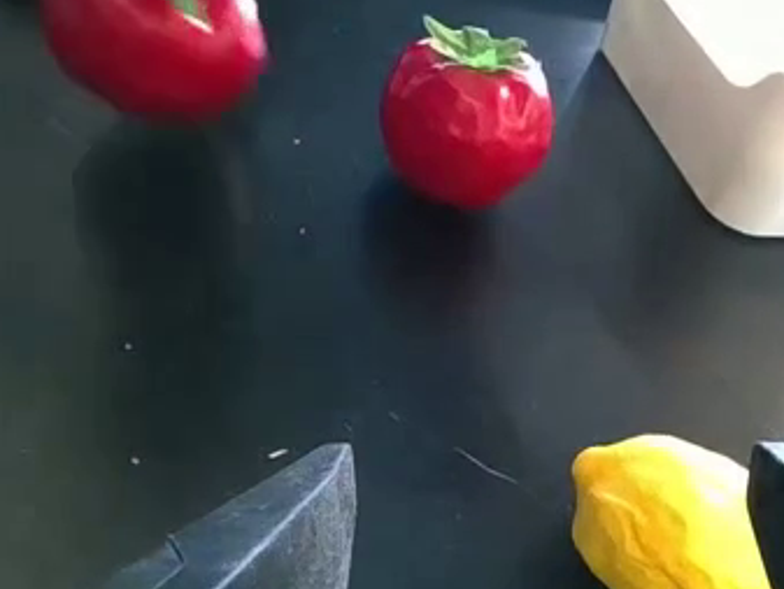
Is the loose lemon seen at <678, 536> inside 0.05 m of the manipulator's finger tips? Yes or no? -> No.
